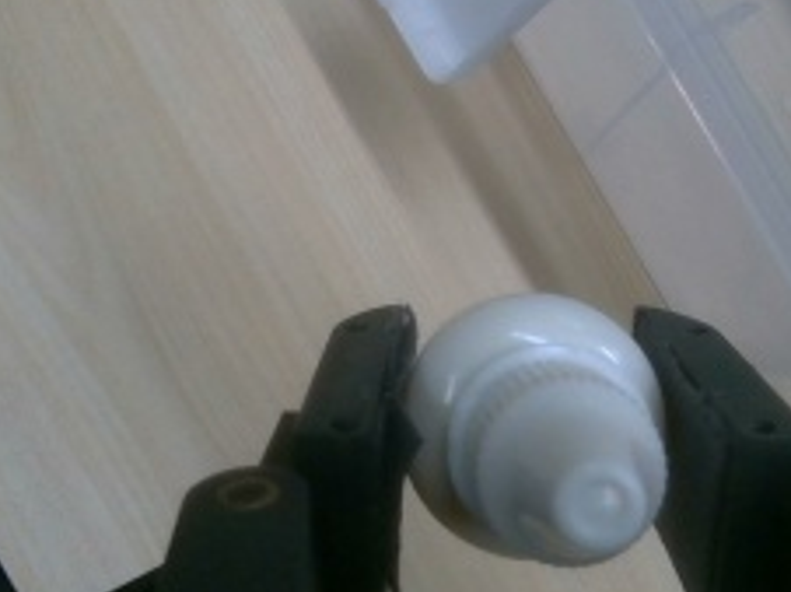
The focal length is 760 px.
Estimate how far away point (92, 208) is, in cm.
23.1
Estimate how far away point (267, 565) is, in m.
0.06
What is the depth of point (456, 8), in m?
0.18
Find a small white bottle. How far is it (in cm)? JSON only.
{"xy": [533, 394], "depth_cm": 7.7}
